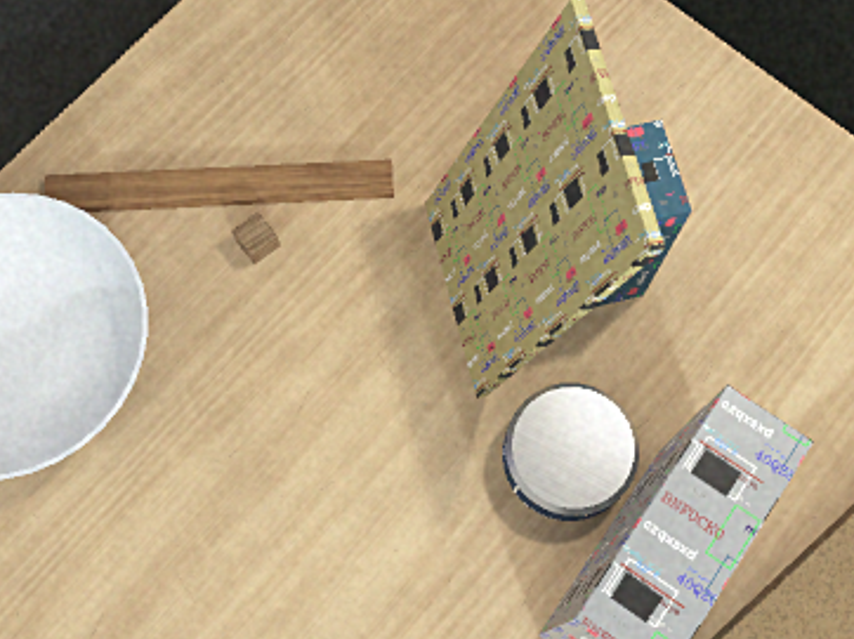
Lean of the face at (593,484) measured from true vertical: 90 degrees
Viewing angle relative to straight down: 17 degrees
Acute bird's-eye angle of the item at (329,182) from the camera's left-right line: 3 degrees
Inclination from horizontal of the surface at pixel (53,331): 0 degrees
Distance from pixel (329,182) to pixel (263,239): 7 cm
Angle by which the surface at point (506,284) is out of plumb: 18 degrees
